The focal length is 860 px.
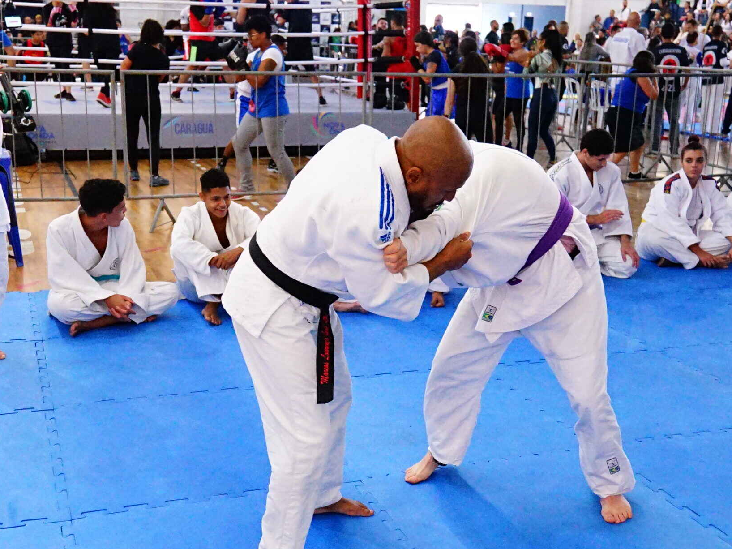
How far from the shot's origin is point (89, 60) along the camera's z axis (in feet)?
31.6

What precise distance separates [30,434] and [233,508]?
39.1 inches

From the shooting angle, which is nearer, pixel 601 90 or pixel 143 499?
pixel 143 499

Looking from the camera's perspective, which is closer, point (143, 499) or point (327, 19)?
point (143, 499)

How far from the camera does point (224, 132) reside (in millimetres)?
9824

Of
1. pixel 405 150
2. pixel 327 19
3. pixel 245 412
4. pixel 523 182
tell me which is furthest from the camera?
pixel 327 19

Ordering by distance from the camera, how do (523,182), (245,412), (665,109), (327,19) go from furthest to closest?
(327,19) > (665,109) > (245,412) > (523,182)

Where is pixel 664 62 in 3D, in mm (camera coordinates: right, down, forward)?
(3372, -2402, 9785)

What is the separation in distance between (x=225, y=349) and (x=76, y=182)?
15.1 feet

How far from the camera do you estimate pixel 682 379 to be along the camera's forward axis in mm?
4065

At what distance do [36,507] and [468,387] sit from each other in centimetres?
152

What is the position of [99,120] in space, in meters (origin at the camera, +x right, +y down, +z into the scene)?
(-2.88, -1.67, 9.24)

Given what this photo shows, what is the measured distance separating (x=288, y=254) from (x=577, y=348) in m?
1.08

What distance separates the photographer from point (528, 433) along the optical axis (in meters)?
3.49

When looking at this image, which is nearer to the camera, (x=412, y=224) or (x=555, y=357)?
(x=412, y=224)

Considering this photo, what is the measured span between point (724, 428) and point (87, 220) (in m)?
3.17

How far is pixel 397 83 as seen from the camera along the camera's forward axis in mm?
11863

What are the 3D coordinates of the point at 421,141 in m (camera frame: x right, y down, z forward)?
(0.13, -0.31, 2.03)

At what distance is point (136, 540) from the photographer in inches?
105

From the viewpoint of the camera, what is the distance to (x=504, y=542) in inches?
108

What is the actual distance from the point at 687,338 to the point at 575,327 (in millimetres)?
2132

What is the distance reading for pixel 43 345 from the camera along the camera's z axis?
4.25m

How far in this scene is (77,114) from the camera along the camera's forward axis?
917 cm
